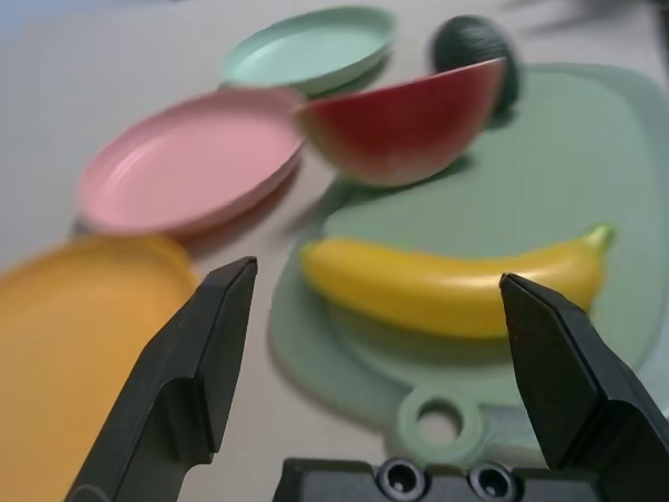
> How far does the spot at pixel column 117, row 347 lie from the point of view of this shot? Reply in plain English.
The camera is 28.3 centimetres from the spot at pixel column 117, row 347.
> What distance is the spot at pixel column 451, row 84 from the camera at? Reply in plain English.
Roughly 26.8 centimetres.
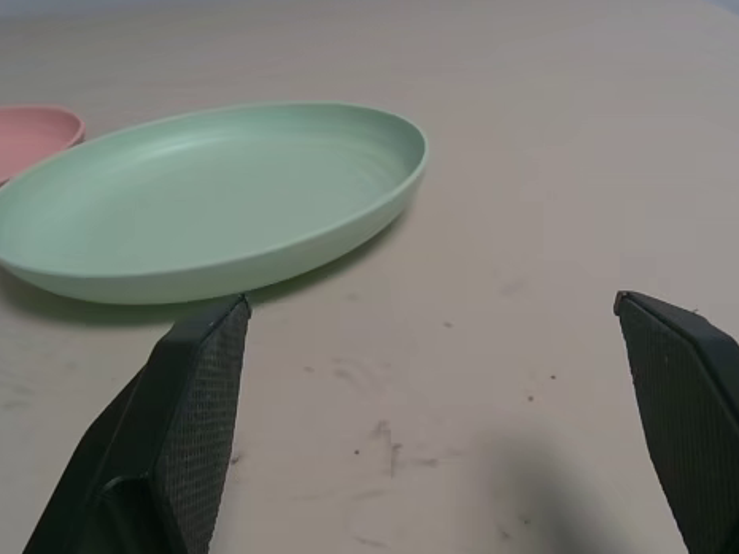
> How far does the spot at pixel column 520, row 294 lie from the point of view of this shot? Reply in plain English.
The camera is 20.9 centimetres from the spot at pixel column 520, row 294.
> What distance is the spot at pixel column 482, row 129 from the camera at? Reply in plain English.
Roughly 33.8 centimetres.
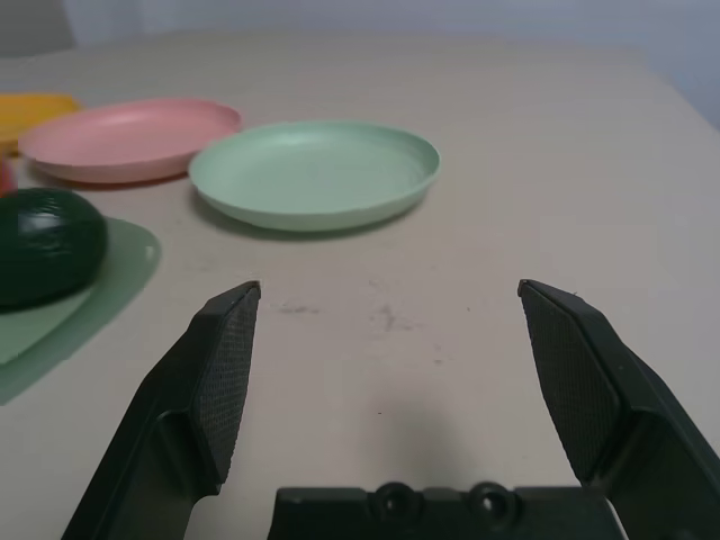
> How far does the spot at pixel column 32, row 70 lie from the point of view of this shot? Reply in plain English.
The camera is 64.2 centimetres from the spot at pixel column 32, row 70.
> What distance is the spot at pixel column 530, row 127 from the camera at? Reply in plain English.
Roughly 43.2 centimetres.
